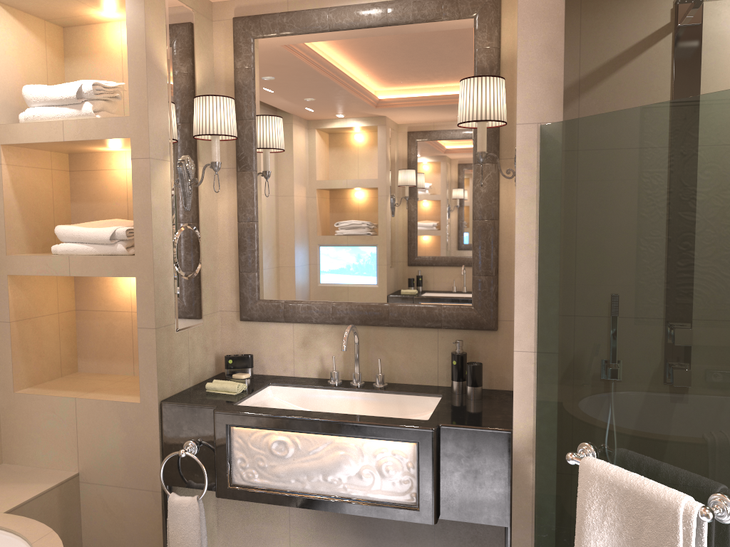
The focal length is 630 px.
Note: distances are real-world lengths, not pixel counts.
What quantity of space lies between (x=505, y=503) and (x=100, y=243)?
1.78 m

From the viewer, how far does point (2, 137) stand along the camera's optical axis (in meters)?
2.52

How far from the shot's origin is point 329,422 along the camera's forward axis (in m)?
2.18

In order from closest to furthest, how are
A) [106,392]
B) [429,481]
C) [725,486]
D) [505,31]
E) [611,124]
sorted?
[429,481] → [505,31] → [106,392] → [725,486] → [611,124]

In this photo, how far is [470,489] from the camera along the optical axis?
83.1 inches

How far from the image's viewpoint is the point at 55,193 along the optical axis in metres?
2.81

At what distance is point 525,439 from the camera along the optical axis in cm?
180

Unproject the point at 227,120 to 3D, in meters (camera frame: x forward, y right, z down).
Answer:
(2.47, -0.54, -0.60)

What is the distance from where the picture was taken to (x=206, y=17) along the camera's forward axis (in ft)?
8.91

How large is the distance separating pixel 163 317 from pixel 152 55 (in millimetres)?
986

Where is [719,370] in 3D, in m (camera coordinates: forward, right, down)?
(3.66, 2.06, 0.56)

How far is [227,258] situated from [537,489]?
6.56 feet

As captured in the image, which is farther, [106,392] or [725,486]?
[725,486]

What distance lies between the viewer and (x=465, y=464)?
211 cm

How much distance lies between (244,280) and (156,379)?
0.59 m

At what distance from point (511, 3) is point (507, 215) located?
807mm

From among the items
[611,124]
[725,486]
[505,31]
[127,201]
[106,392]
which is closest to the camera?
[505,31]

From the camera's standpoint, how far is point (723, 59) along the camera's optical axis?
224 cm

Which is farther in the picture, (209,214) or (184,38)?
(209,214)

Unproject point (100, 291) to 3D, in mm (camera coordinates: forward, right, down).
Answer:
(2895, -1210, 83)

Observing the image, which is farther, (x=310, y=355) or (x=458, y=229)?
(x=310, y=355)

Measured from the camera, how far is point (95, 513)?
8.34 ft

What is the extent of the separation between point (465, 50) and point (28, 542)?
7.55 feet
